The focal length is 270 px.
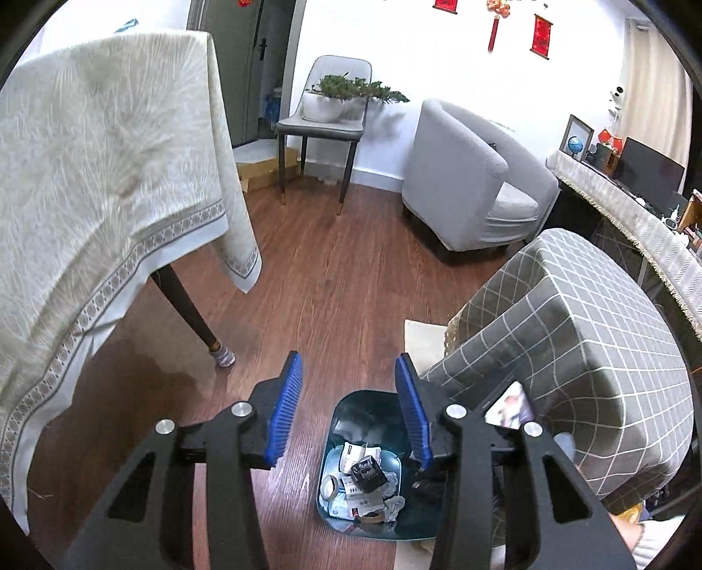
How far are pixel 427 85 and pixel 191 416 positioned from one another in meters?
1.828

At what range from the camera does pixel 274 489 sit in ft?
1.496

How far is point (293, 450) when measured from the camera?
1.750 feet

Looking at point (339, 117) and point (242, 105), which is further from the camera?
point (242, 105)

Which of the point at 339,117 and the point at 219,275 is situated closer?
the point at 219,275

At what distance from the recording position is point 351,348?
30.34 inches

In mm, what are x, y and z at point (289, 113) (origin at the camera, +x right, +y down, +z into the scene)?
(-375, -1115, 1402)

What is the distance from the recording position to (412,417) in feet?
0.274

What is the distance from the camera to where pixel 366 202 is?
1.479m

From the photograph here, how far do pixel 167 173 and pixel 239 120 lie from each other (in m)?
2.366

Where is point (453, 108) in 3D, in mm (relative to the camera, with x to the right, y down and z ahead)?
(560, -970, 1120)

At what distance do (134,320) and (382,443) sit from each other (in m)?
0.839

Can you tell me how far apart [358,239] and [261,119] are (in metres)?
2.065

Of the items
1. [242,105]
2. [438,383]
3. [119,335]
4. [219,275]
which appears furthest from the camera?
[242,105]

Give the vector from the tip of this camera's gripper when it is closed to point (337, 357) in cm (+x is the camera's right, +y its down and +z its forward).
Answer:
(-3.3, 15.4, 61.1)

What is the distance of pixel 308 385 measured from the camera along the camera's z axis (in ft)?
2.181

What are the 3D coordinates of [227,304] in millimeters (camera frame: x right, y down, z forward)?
(-394, 45, 809)

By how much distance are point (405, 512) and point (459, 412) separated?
0.559m

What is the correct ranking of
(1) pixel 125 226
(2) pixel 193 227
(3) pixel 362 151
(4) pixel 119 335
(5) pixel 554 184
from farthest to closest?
(3) pixel 362 151 → (5) pixel 554 184 → (4) pixel 119 335 → (2) pixel 193 227 → (1) pixel 125 226

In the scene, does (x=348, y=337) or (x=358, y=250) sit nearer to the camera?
(x=348, y=337)

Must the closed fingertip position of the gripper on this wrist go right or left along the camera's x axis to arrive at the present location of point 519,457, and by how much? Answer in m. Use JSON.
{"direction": "right", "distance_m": 0.050}

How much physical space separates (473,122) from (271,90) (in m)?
2.017

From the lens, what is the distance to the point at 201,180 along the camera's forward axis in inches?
10.77

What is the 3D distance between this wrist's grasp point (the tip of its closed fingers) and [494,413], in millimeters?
118

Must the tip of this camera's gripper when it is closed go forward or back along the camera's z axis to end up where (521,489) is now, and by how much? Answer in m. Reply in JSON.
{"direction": "back", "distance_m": 0.084}

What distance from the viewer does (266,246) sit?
1.052 meters

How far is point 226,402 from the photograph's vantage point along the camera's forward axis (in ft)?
1.920
